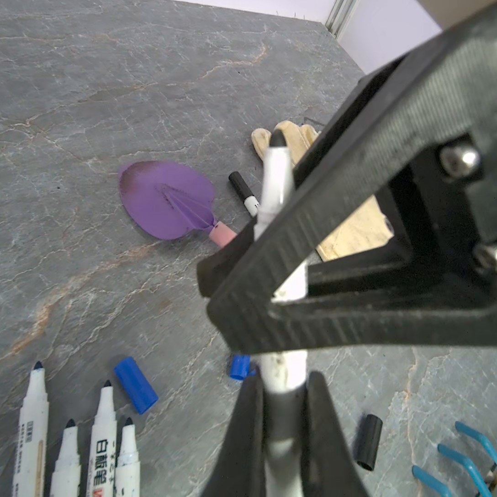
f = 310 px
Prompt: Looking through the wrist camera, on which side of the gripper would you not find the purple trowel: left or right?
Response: right

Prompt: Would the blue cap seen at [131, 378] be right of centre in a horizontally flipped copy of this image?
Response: yes

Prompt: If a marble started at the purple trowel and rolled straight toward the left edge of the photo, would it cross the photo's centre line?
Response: no

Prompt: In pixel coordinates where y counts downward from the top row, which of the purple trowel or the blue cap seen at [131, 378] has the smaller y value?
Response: the purple trowel

